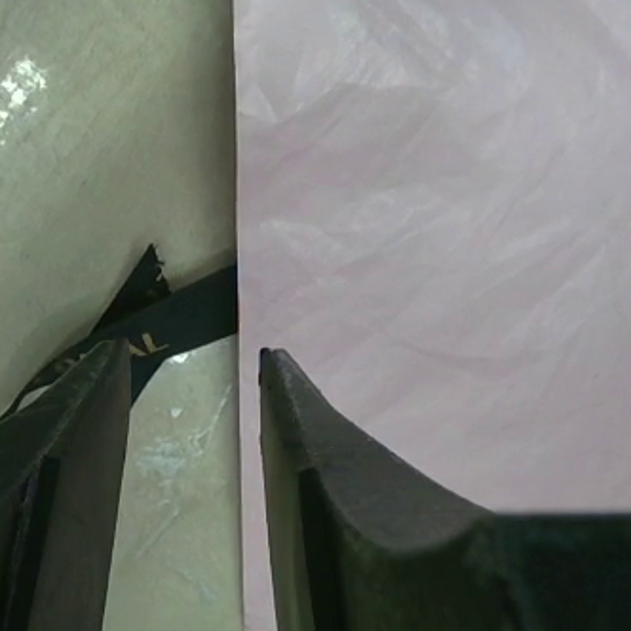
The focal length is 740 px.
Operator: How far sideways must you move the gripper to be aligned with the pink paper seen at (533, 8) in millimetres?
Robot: Roughly 94 mm right.
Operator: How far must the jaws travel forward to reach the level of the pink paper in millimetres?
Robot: About 109 mm along the axis.
